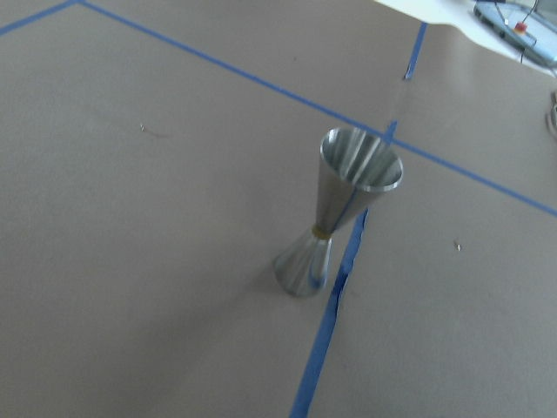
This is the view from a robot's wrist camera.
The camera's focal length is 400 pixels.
How far into the scene is the jigger @ x=338, y=210, counting from the camera, in cm? Reply in plain English. The jigger @ x=338, y=210 appears at a camera distance of 24.2 centimetres.
Which one is less deep in the scene, point x=392, y=70 or point x=456, y=218? Reply in plain English. Looking at point x=392, y=70 and point x=456, y=218, the camera sits closer to point x=456, y=218.
From the camera's point of view, how much farther is point x=338, y=29 than point x=61, y=149, in cm? Reply in plain English. From the viewpoint, point x=338, y=29 is farther than point x=61, y=149 by approximately 32.3 centimetres.
Give an estimate of the distance between the jigger @ x=338, y=210 and point x=61, y=149. Measure in cm. Reply in plain English. A string stretched from the jigger @ x=338, y=210 to point x=61, y=149 would measure 24.6 centimetres.
Is point x=393, y=101 out past 30 centimetres from the camera? Yes
What's the range from the camera to point x=240, y=146, in cm? Reply in plain English. The camera's distance to point x=240, y=146 comes out to 40.1 centimetres.
